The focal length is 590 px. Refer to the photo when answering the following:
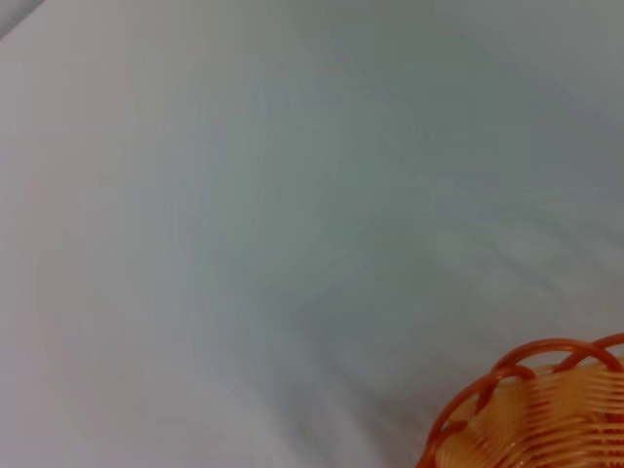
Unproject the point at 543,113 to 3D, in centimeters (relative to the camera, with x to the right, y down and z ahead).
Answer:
(9.9, -5.1, 25.0)

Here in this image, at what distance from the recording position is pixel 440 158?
245 mm

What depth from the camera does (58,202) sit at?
0.797 feet

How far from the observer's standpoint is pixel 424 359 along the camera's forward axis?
0.22m

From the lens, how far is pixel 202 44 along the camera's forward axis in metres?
0.26

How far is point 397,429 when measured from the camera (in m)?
0.21

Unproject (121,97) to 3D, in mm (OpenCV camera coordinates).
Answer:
(-79, -59, 256)

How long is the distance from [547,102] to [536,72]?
15mm

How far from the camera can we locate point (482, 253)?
23.3cm

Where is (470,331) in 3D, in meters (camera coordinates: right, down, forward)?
(0.062, 0.036, 0.224)

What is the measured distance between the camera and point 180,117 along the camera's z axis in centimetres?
25.3

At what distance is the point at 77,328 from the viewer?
228 millimetres

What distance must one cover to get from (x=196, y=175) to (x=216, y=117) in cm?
2.7

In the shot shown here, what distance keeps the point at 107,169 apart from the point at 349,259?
4.19 inches

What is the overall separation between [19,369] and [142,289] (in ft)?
0.17

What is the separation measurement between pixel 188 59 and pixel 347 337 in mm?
138

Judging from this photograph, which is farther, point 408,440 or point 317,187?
point 317,187

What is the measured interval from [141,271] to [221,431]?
6.9cm

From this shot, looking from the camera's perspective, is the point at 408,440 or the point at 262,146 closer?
the point at 408,440

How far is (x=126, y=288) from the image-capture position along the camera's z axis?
0.23m

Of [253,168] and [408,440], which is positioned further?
[253,168]
